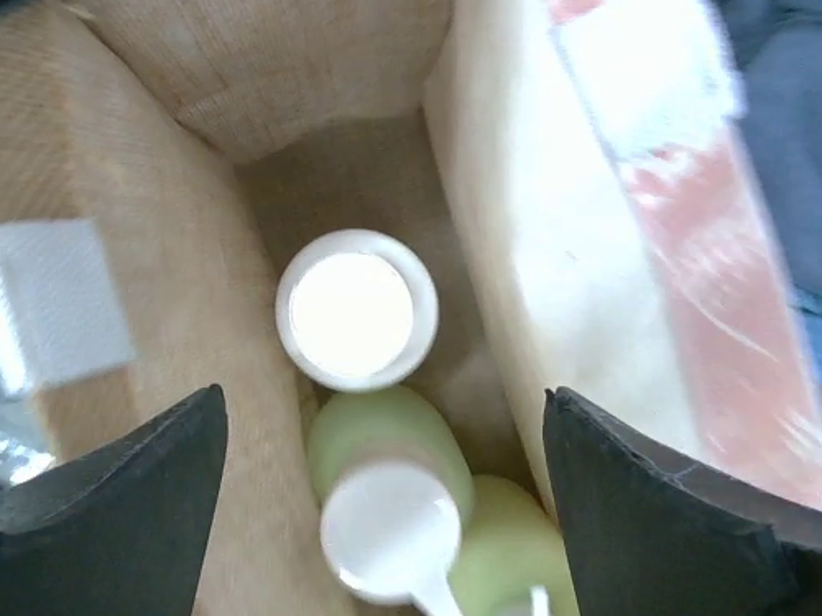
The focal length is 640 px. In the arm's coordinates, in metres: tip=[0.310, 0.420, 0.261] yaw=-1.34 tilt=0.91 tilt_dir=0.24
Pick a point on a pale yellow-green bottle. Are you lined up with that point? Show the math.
Pale yellow-green bottle: at (388, 467)
Going straight down, the gripper lands at: (386, 384)
Gap right in the picture ≈ 0.001 m
Gap up in the picture ≈ -0.026 m
Picture right, in the arm's axes = (cos(yaw), sin(yaw)) = (cos(-1.34), sin(-1.34)) = (0.229, -0.973)
Picture up, in the arm's axes = (-sin(yaw), cos(yaw)) = (0.973, 0.229)
Move = gap right × picture right + gap up × picture up = 0.001 × (0.229, -0.973) + (-0.026) × (0.973, 0.229) = (-0.025, -0.007) m
Goal = tip + move = (0.310, 0.420) + (-0.025, -0.007) = (0.285, 0.413) m
Length of the move = √((-0.025)² + (-0.007)²) = 0.026 m
Lined up (within 0.02 m)? 0.026 ≥ 0.02, so no
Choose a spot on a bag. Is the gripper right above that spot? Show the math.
Bag: at (211, 104)
Going straight down, the gripper lands at: (386, 384)
Gap right in the picture ≈ -0.074 m
Gap up in the picture ≈ 0.117 m
Picture right, in the arm's axes = (cos(yaw), sin(yaw)) = (cos(-1.34), sin(-1.34)) = (0.229, -0.973)
Picture up, in the arm's axes = (-sin(yaw), cos(yaw)) = (0.973, 0.229)
Move = gap right × picture right + gap up × picture up = -0.074 × (0.229, -0.973) + 0.117 × (0.973, 0.229) = (0.097, 0.099) m
Goal = tip + move = (0.310, 0.420) + (0.097, 0.099) = (0.407, 0.519) m
Length of the move = √(0.097² + 0.099²) = 0.139 m
Lined up (within 0.02 m)? 0.139 ≥ 0.02, so no
